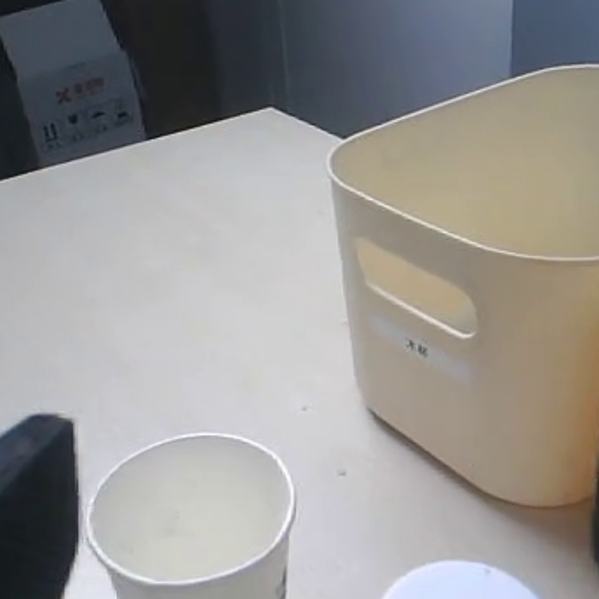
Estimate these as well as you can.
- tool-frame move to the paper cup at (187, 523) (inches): left by 2.5, down by 6.2, forward by 7.5
